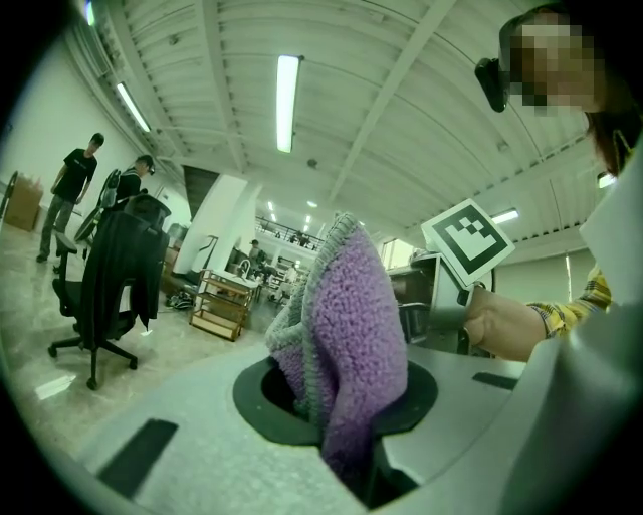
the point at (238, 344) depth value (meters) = 1.67
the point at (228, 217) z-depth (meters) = 2.50
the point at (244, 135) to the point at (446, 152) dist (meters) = 3.05
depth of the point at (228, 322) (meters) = 1.95
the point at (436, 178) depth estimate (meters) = 1.82
